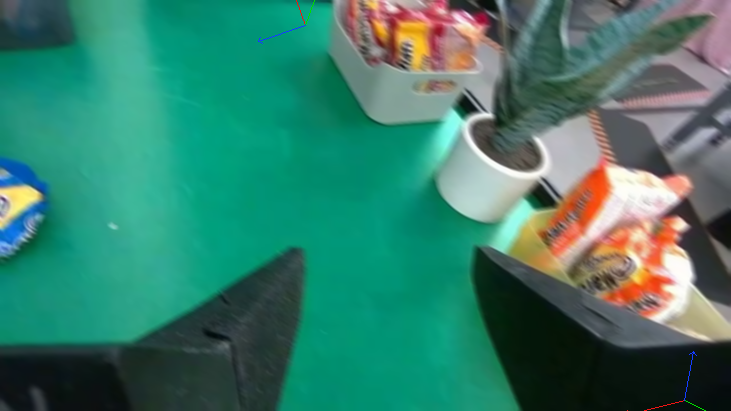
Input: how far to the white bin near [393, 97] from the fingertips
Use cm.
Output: Something like 35.0cm.
